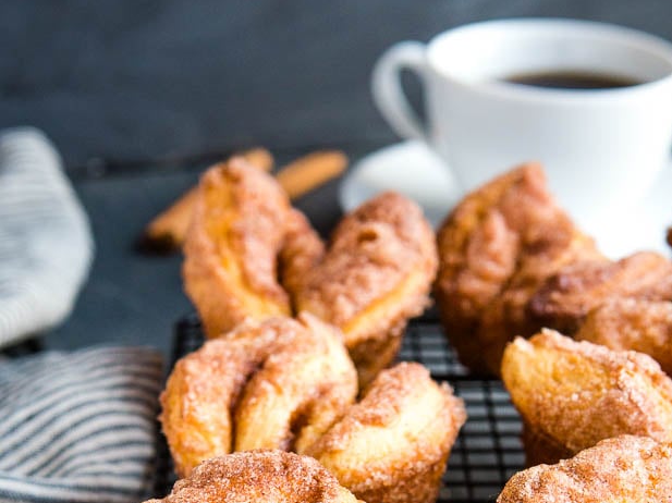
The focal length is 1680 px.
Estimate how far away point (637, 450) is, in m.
0.411
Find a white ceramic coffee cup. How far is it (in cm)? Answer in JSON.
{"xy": [545, 119], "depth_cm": 56.7}
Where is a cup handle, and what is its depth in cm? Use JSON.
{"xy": [394, 90], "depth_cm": 64.2}
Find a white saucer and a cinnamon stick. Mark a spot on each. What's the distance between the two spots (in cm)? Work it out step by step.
White saucer: pixel (446, 193), depth ≈ 64.0 cm
Cinnamon stick: pixel (288, 178), depth ≈ 67.9 cm
Gap across the image ≈ 6.3 cm
Depth gap = 67.9 − 64.0 = 3.9 cm
Total distance = √(gap across the image² + depth gap²) = √(6.3² + 3.9²) = 7.4 cm
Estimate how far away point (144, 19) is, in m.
0.716
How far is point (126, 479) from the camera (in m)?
0.480
